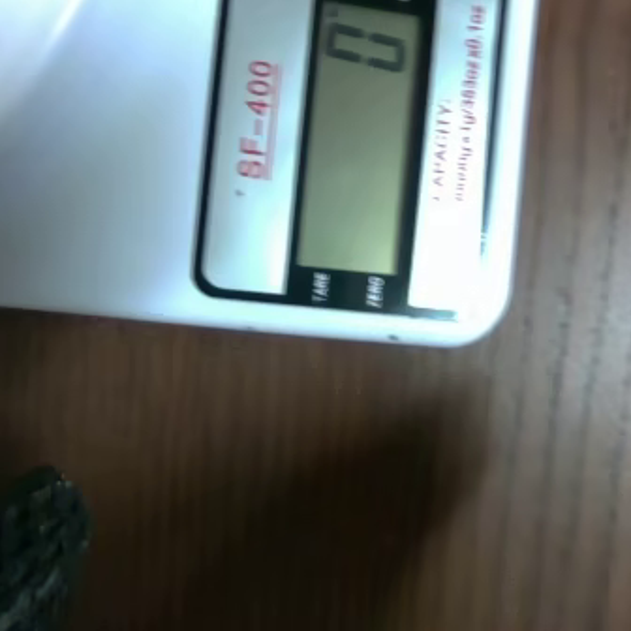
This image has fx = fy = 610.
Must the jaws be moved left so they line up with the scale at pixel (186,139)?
yes
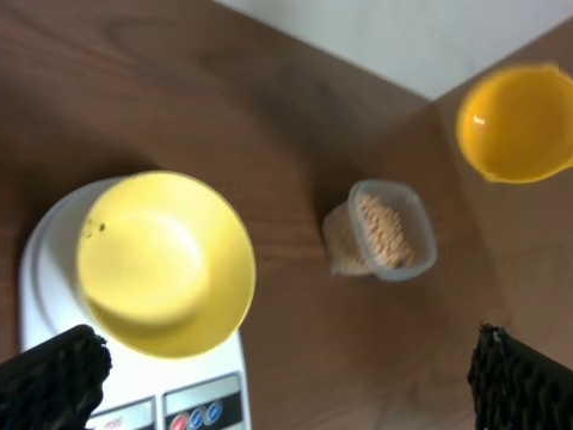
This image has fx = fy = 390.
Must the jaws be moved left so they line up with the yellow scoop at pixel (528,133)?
no
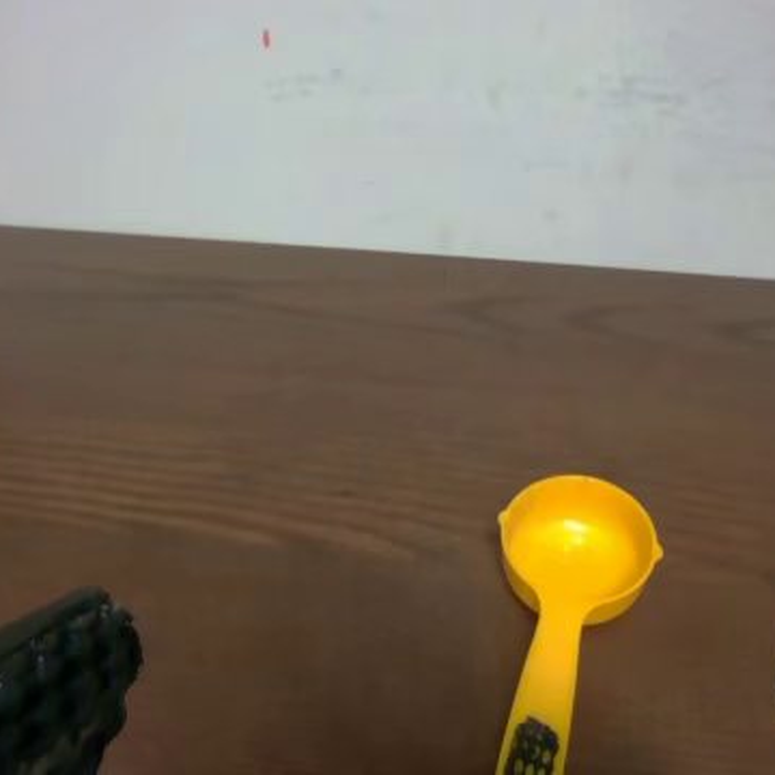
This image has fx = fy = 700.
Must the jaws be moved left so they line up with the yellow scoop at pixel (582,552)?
no
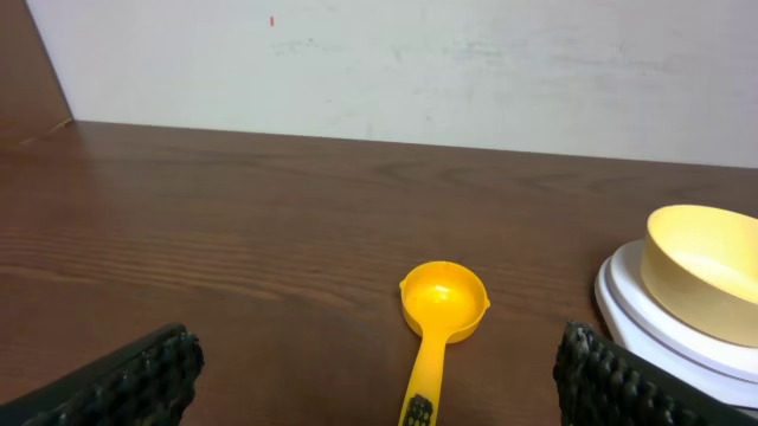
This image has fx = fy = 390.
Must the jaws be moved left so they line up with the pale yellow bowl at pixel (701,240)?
no
